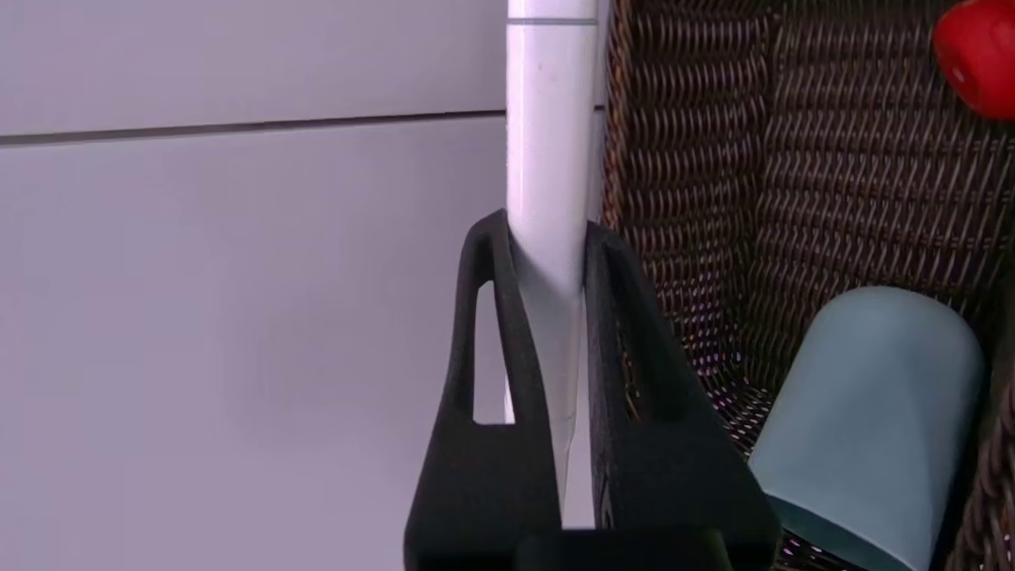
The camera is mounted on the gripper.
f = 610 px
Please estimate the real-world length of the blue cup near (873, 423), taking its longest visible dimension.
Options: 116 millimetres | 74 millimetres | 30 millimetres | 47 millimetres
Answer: 116 millimetres
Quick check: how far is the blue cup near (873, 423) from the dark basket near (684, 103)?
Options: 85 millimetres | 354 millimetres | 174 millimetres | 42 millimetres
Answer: 174 millimetres
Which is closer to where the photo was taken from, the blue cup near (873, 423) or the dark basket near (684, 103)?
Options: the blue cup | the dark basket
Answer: the blue cup
